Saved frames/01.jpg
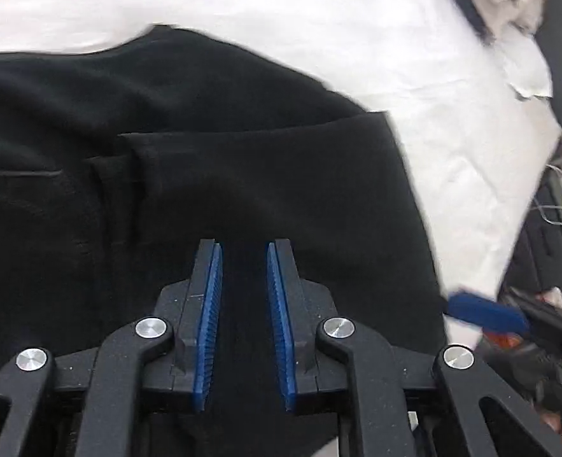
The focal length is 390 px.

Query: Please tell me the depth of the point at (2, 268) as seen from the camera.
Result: around 186 mm
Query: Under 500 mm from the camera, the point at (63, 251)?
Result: yes
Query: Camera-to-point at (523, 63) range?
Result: around 1029 mm
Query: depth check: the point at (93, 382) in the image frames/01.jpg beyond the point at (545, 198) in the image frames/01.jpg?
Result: no
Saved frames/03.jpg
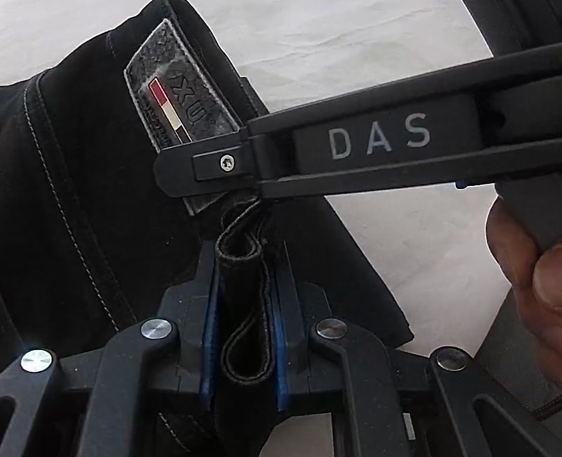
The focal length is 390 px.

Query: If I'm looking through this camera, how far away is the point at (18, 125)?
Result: around 153 mm
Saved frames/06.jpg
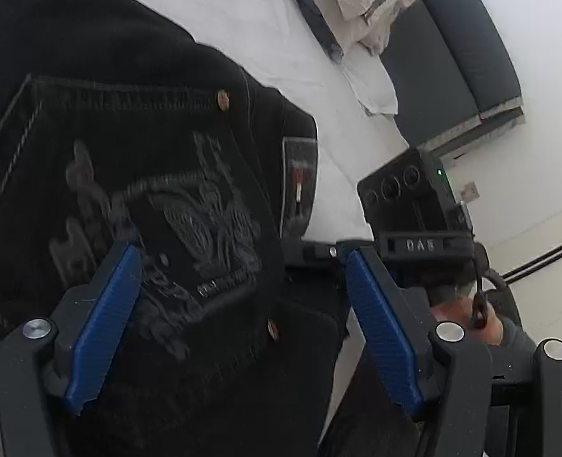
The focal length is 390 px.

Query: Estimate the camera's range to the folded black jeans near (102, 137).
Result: around 127 mm
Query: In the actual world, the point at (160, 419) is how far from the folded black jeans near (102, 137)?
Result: around 102 mm
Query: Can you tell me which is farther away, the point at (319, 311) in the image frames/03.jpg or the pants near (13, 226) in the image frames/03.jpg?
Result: the pants near (13, 226) in the image frames/03.jpg
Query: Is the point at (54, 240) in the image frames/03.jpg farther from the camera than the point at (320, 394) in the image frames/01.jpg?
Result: yes
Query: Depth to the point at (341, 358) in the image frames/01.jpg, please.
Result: around 82 mm
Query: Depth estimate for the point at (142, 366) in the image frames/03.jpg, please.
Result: around 67 mm
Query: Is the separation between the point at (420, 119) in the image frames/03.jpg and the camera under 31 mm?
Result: no
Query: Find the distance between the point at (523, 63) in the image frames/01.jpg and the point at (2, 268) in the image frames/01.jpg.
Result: around 1370 mm
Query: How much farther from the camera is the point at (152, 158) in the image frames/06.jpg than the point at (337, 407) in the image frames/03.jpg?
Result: 74 mm
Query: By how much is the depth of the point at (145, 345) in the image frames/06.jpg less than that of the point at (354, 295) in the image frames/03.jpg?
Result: 113 mm
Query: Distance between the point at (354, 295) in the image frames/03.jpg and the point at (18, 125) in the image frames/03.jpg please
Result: around 205 mm
